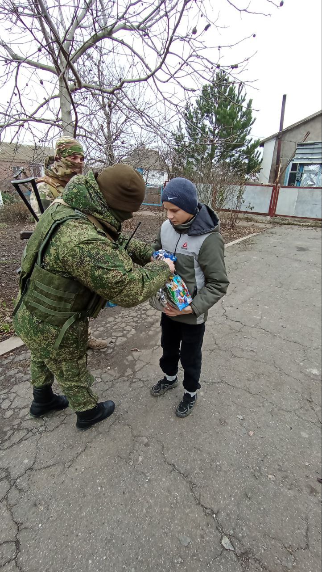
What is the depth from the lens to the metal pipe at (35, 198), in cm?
184.2
